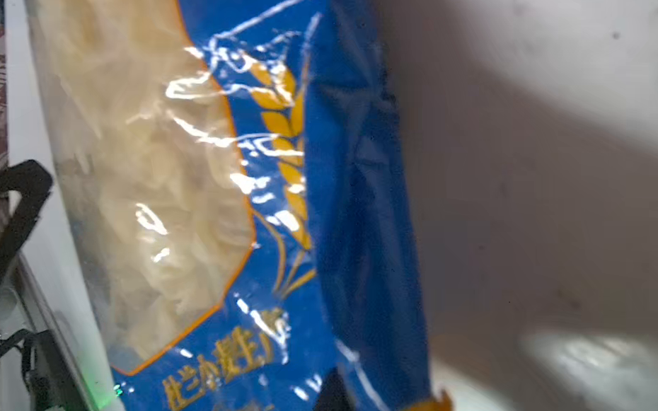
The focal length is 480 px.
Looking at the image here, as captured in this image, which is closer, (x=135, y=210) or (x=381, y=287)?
(x=381, y=287)

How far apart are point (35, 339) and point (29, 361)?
0.070 ft

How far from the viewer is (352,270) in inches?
3.34

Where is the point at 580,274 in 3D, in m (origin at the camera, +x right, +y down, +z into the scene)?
(0.046, 0.011, 0.085)

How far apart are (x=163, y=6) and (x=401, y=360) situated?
8.4 centimetres

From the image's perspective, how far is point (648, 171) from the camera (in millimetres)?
72

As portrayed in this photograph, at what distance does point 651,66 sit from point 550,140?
0.020 m

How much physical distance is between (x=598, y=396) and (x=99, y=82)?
0.134m

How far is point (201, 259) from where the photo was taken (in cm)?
12.7

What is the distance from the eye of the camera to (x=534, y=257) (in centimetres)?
9.2

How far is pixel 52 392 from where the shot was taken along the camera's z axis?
0.403 metres

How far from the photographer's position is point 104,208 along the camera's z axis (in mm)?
151

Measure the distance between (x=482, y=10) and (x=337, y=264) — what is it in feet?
0.171

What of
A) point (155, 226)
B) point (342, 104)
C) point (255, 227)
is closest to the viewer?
point (342, 104)

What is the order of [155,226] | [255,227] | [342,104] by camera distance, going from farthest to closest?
[155,226] > [255,227] > [342,104]

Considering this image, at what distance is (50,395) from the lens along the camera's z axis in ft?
1.326

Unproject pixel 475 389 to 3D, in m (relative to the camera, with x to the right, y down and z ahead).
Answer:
(0.033, 0.037, 0.110)

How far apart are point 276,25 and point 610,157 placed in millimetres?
63

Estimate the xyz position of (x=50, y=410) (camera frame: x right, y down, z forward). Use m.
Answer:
(-0.190, 0.127, 0.380)

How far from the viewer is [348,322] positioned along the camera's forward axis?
0.276 feet

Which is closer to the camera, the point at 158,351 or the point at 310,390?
the point at 310,390

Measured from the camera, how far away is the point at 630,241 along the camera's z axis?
3.04 inches

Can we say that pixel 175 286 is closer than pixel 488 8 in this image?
No
